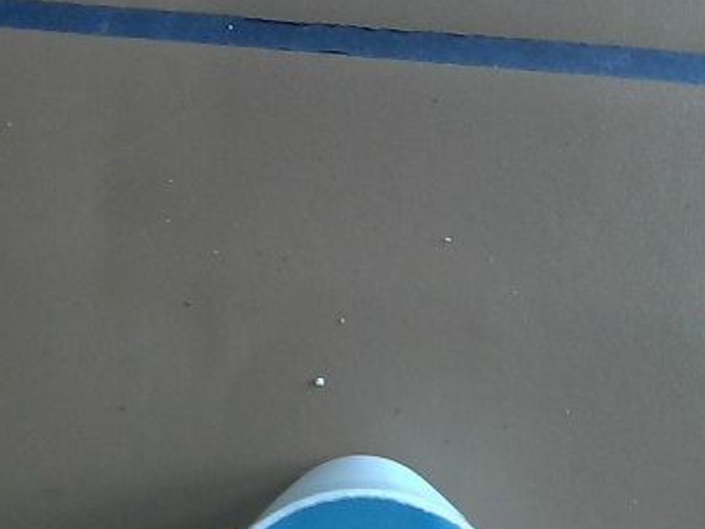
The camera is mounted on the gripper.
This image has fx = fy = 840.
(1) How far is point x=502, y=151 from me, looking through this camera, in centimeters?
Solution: Approximately 26.6 cm.
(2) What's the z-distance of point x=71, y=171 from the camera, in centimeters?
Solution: Approximately 26.8 cm.
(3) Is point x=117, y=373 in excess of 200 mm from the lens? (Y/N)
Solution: Y.
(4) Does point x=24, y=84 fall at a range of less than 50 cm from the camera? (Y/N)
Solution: Y.
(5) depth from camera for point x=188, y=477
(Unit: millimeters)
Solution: Approximately 268 mm.
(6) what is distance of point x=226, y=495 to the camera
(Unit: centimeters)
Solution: Approximately 26.8 cm.
